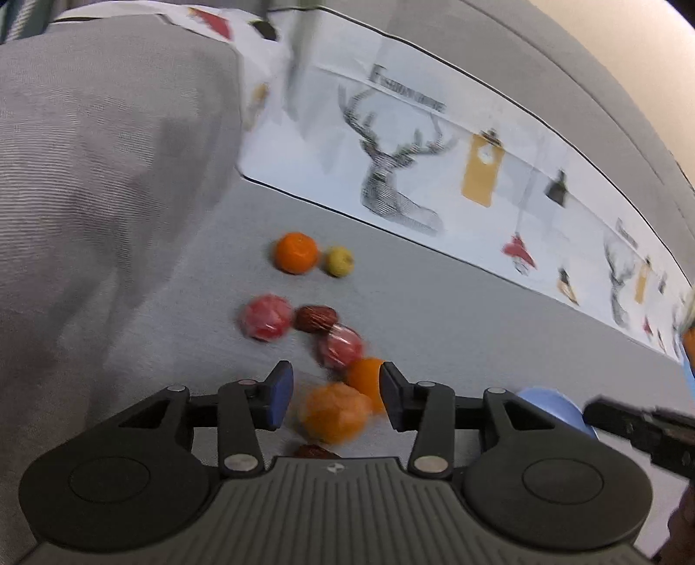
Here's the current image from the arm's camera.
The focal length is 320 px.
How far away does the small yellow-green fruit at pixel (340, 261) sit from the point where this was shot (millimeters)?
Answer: roughly 284 mm
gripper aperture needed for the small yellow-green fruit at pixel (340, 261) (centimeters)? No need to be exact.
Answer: roughly 3 cm
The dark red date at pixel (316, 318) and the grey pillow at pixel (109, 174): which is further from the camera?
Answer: the dark red date
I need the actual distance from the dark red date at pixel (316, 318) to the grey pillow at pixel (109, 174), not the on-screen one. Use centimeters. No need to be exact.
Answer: roughly 17 cm
